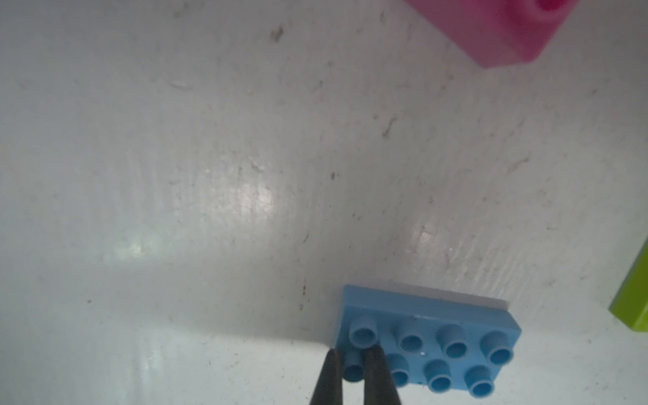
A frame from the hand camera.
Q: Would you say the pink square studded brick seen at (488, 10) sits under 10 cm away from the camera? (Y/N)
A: Y
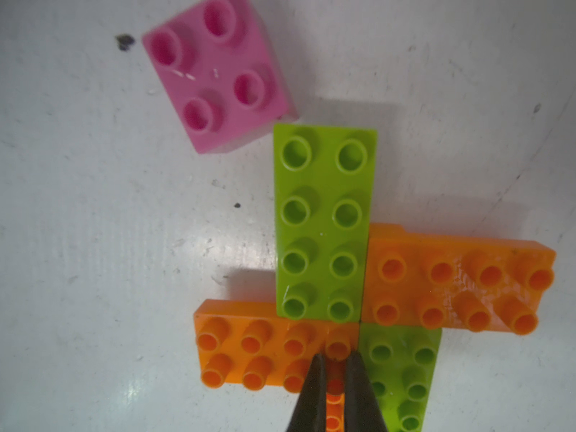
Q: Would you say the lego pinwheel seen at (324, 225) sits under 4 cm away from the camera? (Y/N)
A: N
